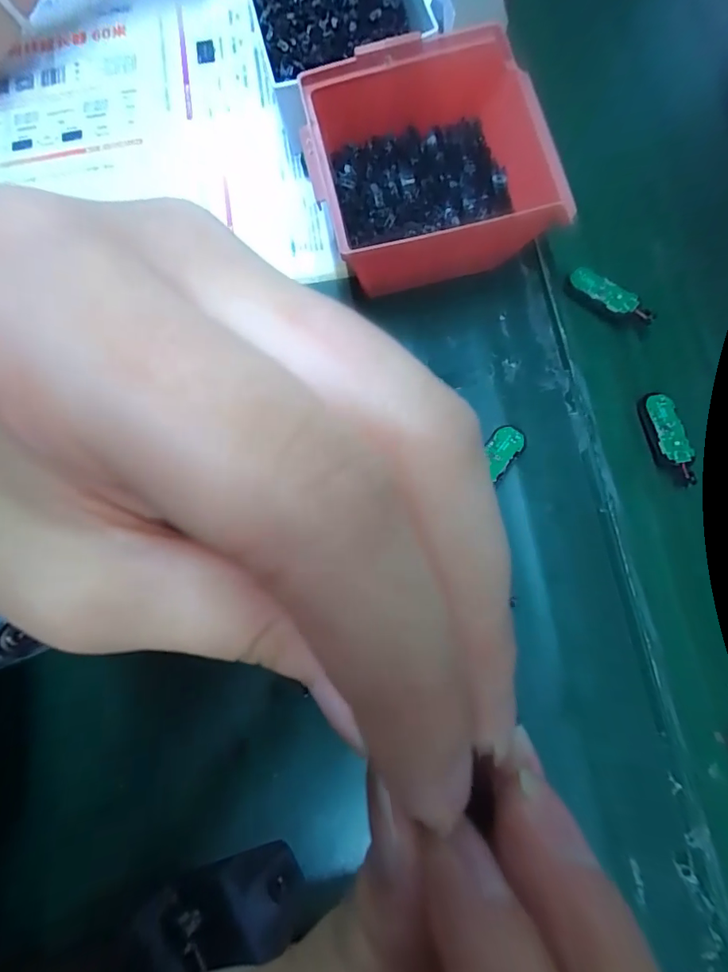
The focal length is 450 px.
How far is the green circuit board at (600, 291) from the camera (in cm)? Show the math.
Edges: (570, 273), (635, 311)
Physical size ~ 4.7 cm
Size in the image = sqrt((635 - 570)**2 + (311 - 273)**2) = 75 px
Depth = focal length * physical size / size in the image = 450 * 4.7 / 75 = 28.2 cm
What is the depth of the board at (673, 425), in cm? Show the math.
Edges: (652, 394), (682, 463)
Physical size ~ 4.4 cm
Size in the image = sqrt((682 - 652)**2 + (463 - 394)**2) = 75 px
Depth = focal length * physical size / size in the image = 450 * 4.4 / 75 = 26.4 cm
